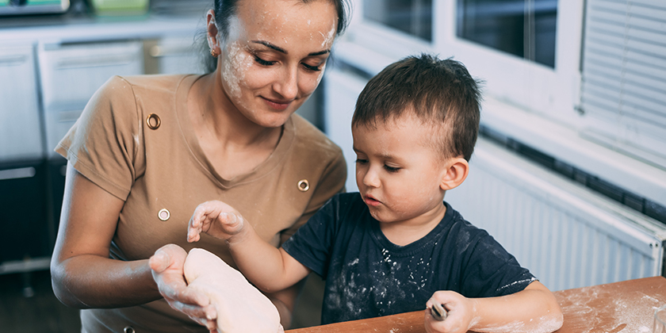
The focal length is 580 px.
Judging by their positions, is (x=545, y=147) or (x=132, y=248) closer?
(x=132, y=248)

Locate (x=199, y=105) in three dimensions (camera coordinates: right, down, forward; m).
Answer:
(-0.29, -0.13, 1.27)

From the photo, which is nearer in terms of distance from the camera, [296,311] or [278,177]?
[278,177]

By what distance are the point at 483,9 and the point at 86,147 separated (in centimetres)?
174

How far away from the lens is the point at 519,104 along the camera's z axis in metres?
1.92

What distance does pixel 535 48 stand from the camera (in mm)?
1951

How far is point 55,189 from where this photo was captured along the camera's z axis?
9.08 feet

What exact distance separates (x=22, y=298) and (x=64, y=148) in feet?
5.83

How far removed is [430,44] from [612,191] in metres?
1.24

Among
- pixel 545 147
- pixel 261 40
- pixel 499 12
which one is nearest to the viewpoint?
pixel 261 40

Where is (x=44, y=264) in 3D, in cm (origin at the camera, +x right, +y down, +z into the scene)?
(-139, 47, 280)

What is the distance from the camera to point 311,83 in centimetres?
116

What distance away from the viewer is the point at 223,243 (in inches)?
48.6

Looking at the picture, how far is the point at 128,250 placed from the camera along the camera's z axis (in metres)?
1.22

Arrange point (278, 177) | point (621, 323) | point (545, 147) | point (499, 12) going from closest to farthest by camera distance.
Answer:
point (621, 323) < point (278, 177) < point (545, 147) < point (499, 12)

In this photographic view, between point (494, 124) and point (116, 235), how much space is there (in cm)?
119

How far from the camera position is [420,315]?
95 cm

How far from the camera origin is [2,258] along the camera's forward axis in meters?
2.75

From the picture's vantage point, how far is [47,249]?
281 centimetres

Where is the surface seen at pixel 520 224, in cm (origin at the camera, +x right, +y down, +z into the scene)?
(55, 17, 170)

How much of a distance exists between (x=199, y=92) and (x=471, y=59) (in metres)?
1.26

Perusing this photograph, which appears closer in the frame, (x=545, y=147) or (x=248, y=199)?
(x=248, y=199)

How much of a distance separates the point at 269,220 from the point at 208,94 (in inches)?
12.0
